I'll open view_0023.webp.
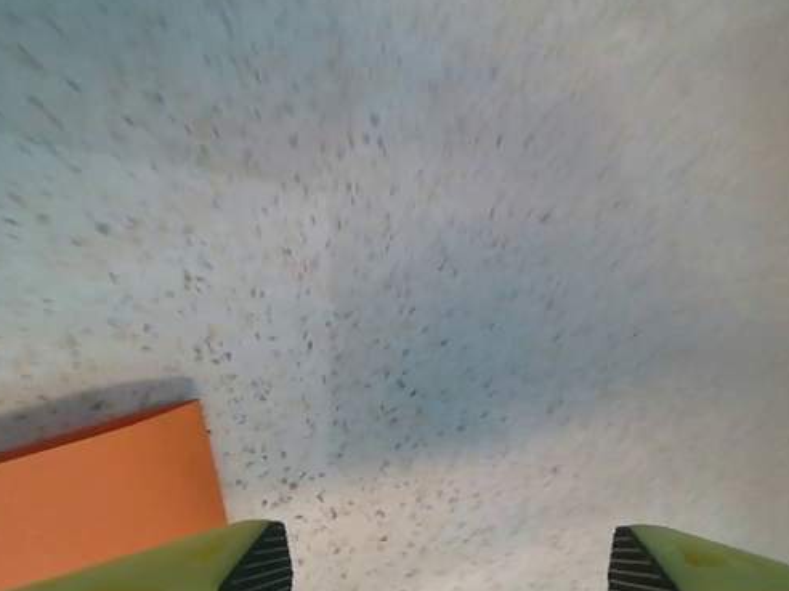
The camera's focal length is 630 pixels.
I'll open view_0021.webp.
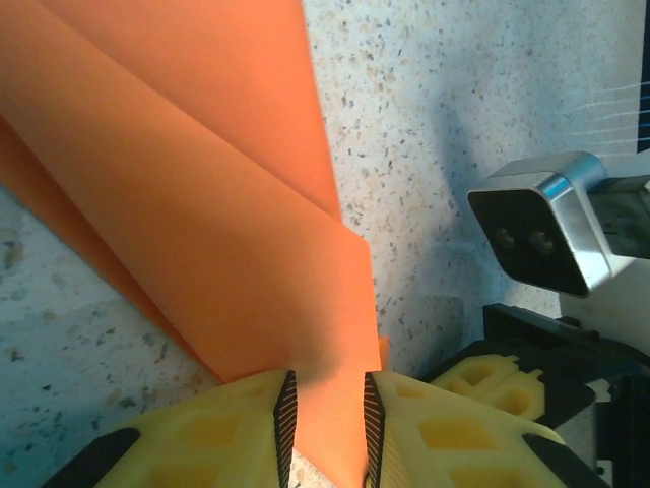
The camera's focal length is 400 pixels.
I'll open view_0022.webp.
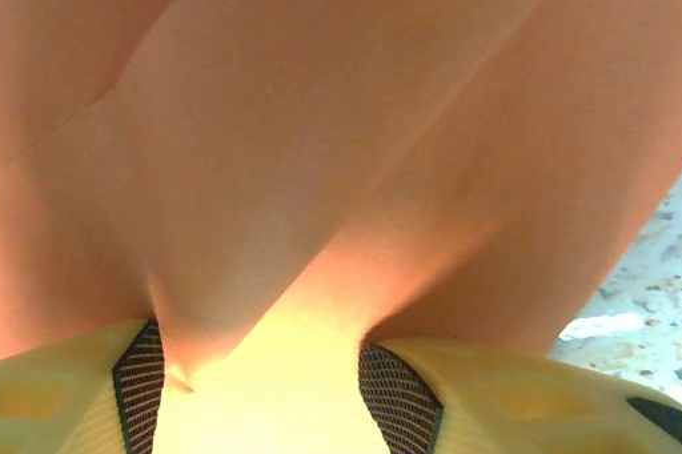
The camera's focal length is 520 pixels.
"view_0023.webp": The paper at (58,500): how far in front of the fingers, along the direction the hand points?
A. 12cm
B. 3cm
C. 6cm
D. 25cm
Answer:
C
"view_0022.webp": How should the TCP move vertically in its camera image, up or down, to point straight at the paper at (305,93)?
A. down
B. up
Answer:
B
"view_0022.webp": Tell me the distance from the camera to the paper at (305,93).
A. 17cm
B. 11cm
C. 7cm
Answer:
C
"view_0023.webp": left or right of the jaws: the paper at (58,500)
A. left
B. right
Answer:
A
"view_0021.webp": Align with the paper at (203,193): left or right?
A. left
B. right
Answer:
A
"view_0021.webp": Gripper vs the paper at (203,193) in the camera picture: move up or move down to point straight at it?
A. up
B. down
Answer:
A
